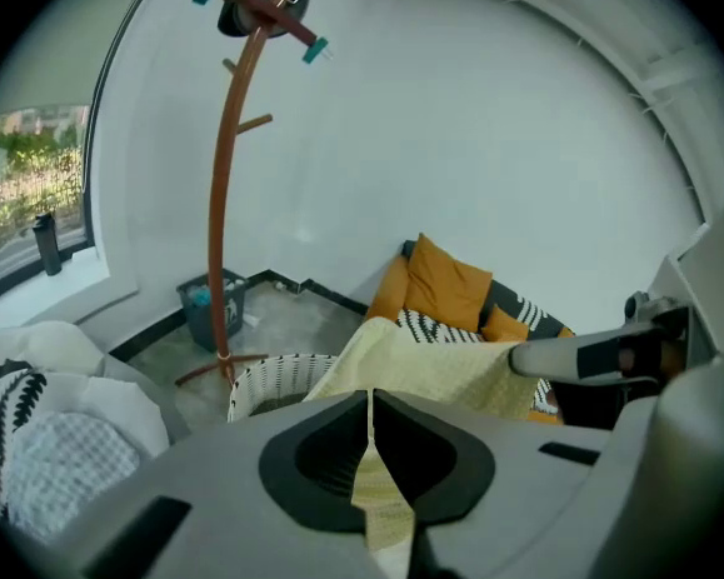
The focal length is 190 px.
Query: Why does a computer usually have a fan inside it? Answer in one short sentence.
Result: The fan moves air to keep the computer's parts from overheating.
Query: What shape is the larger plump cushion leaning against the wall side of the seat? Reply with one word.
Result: Square
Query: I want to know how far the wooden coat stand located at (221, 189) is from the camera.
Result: around 26.6cm
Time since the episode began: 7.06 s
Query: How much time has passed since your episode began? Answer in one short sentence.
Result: 7.06 s have passed since the episode began.
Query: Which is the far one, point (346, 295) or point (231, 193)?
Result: point (346, 295)
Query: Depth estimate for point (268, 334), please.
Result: around 89.3cm
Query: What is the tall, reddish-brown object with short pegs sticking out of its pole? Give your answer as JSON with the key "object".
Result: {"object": "coat stand"}
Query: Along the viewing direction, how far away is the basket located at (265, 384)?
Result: around 38.7cm
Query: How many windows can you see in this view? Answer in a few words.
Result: Just one window
